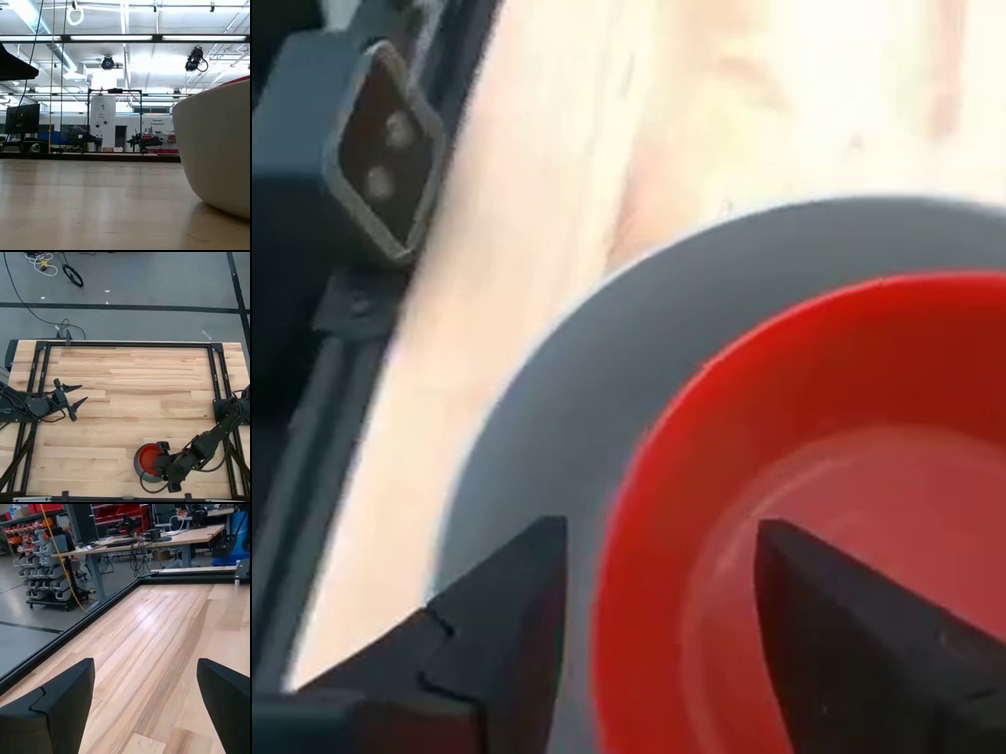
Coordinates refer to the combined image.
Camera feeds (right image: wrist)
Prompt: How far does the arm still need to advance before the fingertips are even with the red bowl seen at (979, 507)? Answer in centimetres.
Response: Looks like 2.8 cm.

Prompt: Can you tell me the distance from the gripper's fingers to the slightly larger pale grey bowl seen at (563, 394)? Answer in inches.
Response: It's 1.9 in.

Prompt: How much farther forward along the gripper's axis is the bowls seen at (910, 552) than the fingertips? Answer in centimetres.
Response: Something like 2.5 cm.

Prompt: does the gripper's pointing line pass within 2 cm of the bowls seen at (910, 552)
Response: no

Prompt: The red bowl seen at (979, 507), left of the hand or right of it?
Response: Right for the red bowl seen at (979, 507).

